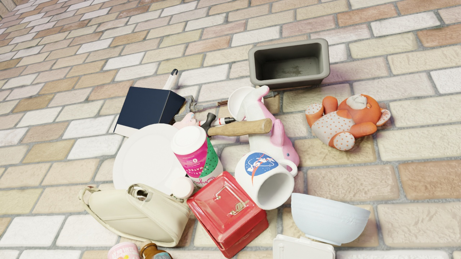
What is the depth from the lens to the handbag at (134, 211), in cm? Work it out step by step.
Opposite edges: (79, 192), (185, 228)
Actual size parallel to the image plane ≈ 26.2 cm
Size in the image = √((185 - 79)² + (228 - 192)²) = 112 px
Focal length ≈ 330 px
Depth = focal length × actual size / size in the image = 330 × 26.2 / 112 = 77.2 cm
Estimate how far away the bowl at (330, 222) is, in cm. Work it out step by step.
Opposite edges: (290, 207), (366, 225)
Actual size parallel to the image plane ≈ 14.8 cm
Size in the image = √((366 - 290)² + (225 - 207)²) = 78 px
Depth = focal length × actual size / size in the image = 330 × 14.8 / 78 = 62.6 cm
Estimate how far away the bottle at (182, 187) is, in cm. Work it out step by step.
Opposite edges: (171, 187), (194, 187)
Actual size parallel to the image plane ≈ 5.5 cm
Size in the image = 194 - 171 = 23 px
Depth = focal length × actual size / size in the image = 330 × 5.5 / 23 = 78.9 cm
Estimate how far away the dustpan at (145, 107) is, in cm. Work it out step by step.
Opposite edges: (114, 128), (185, 99)
Actual size parallel to the image plane ≈ 25.5 cm
Size in the image = √((185 - 114)² + (128 - 99)²) = 77 px
Depth = focal length × actual size / size in the image = 330 × 25.5 / 77 = 109.3 cm
